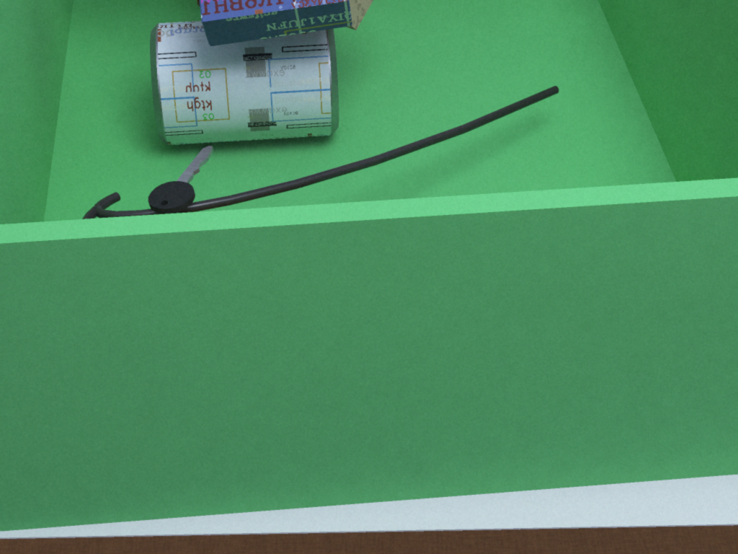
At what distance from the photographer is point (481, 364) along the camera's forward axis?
1.973 ft

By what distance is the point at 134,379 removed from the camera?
1.928 feet

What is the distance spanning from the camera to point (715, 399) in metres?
0.630

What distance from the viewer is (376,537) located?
4.782 feet

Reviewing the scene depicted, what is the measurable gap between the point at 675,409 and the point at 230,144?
0.357m

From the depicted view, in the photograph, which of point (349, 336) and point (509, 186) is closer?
point (349, 336)

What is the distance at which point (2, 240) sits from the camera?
1.756 feet

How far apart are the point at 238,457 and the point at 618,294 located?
18.4 centimetres

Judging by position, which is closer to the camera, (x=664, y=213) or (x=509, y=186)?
(x=664, y=213)

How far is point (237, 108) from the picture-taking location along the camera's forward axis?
2.712 feet

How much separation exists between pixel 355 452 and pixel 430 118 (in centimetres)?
31.8

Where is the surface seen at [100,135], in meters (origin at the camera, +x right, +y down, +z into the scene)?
(-0.169, -0.089, 0.877)

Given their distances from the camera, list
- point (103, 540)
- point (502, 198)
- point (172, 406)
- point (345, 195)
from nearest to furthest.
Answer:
point (502, 198), point (172, 406), point (345, 195), point (103, 540)

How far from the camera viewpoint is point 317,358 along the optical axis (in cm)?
59.0

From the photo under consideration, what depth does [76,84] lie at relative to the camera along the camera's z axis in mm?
922

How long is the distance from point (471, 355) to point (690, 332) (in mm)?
95

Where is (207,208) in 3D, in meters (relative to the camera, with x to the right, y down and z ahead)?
(-0.085, -0.036, 0.728)

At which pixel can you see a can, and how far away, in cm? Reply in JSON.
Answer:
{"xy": [242, 86], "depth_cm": 82.1}
